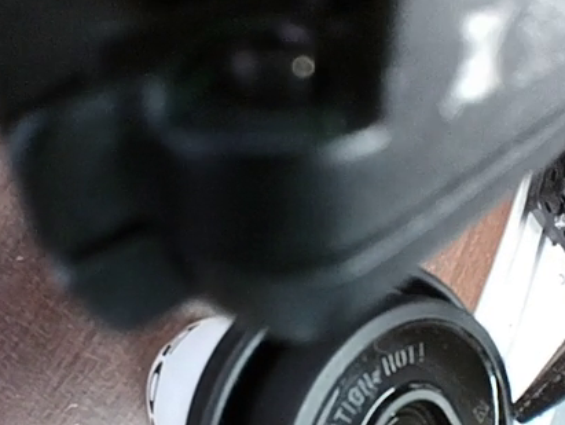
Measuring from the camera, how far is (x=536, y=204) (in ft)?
1.060

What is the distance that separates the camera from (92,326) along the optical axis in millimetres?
168

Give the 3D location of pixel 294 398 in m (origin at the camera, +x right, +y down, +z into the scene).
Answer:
(0.002, 0.033, 0.078)

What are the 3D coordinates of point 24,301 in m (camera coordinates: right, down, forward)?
(-0.100, 0.033, 0.157)

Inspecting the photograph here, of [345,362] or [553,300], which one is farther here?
[553,300]

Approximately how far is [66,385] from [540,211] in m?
0.338

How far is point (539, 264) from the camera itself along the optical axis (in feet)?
1.045

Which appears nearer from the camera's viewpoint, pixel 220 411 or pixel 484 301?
pixel 220 411

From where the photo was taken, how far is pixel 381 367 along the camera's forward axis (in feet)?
0.281

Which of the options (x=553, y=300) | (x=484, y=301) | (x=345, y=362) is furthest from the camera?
(x=553, y=300)

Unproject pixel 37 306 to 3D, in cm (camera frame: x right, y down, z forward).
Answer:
(-9.5, 3.4, 15.9)

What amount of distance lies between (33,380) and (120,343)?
0.127ft

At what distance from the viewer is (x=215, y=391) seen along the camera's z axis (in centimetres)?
8.4

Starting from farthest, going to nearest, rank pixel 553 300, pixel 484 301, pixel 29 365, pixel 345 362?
1. pixel 553 300
2. pixel 484 301
3. pixel 29 365
4. pixel 345 362

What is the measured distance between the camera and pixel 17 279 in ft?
0.516

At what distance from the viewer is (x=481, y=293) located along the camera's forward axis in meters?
0.279

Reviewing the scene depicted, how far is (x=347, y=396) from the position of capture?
8.1cm

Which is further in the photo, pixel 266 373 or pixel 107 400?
pixel 107 400

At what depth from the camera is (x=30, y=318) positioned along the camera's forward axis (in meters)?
0.157

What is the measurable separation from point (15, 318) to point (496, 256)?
28.7 cm

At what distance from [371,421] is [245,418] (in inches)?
0.97

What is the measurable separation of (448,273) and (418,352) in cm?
19.0
